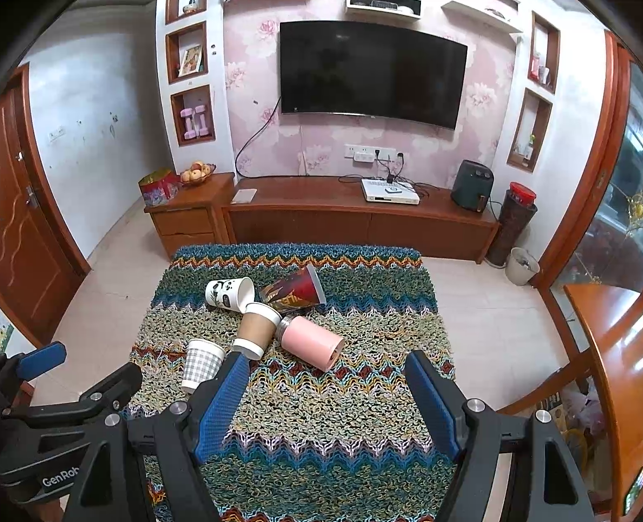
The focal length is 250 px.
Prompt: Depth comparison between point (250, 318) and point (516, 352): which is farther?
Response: Between point (250, 318) and point (516, 352), the more distant from the lens is point (516, 352).

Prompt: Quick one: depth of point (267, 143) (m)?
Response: Relative to the camera, point (267, 143) sits at a depth of 1.51 m.

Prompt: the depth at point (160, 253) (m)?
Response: From where the picture was taken, point (160, 253) is about 1.63 m away.

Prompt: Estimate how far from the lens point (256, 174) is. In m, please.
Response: In this image, the depth of point (256, 174) is roughly 1.67 m.

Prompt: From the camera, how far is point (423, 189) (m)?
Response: Point (423, 189) sits 1.60 m from the camera.

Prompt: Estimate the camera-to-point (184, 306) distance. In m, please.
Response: Point (184, 306) lies at roughly 0.50 m from the camera.

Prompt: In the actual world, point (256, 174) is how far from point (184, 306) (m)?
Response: From point (256, 174) to point (184, 306) it is 1.37 m.

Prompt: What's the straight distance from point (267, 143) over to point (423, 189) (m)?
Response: The straight-line distance between point (267, 143) and point (423, 189) is 1.08 m.

